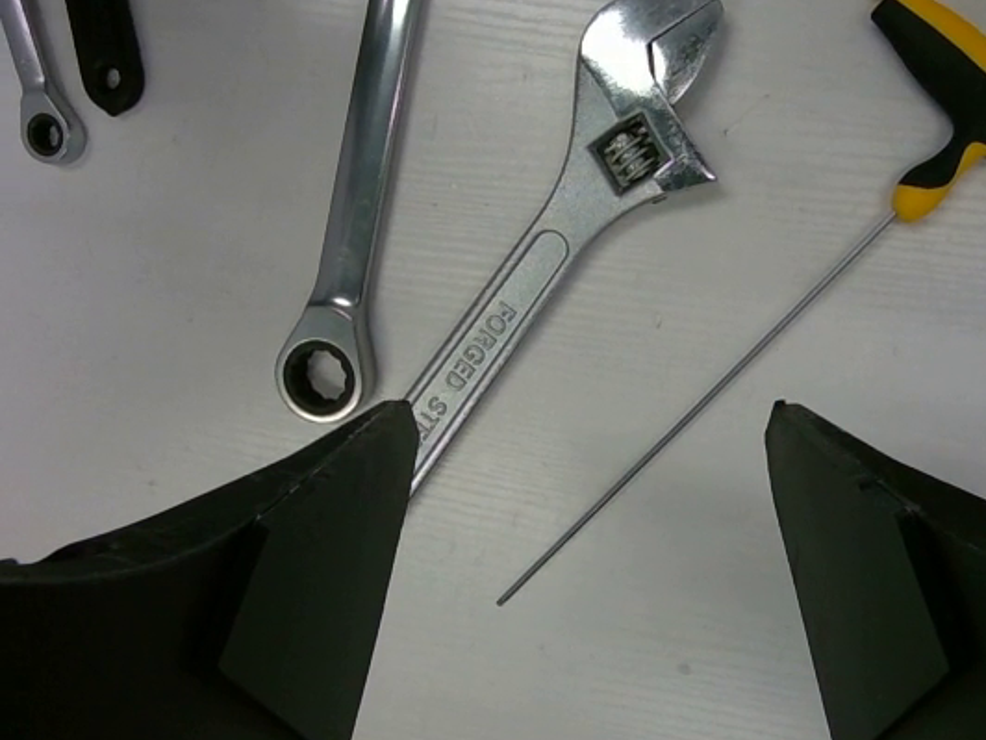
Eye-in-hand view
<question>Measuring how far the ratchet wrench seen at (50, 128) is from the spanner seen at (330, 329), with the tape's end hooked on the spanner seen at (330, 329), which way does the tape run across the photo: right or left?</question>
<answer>left</answer>
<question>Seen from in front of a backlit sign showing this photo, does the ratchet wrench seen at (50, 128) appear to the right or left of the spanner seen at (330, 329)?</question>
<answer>left</answer>
